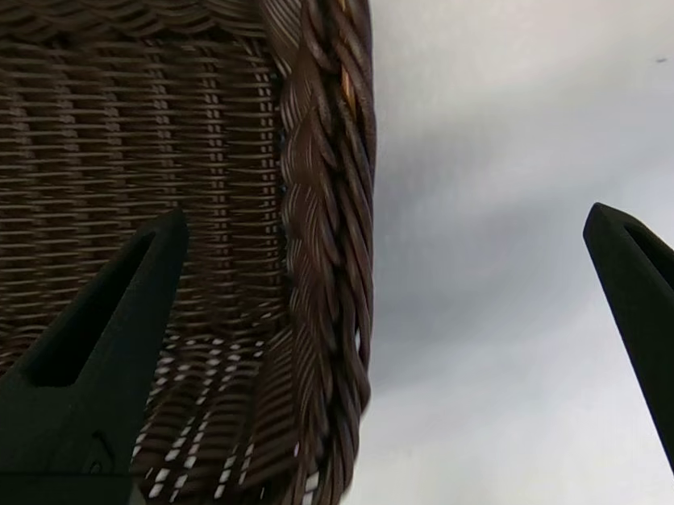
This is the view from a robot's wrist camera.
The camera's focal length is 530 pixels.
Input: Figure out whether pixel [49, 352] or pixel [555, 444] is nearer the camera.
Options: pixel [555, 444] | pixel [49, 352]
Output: pixel [49, 352]
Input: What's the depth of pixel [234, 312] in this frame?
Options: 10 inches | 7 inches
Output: 10 inches
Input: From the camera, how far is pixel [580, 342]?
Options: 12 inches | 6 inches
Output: 12 inches
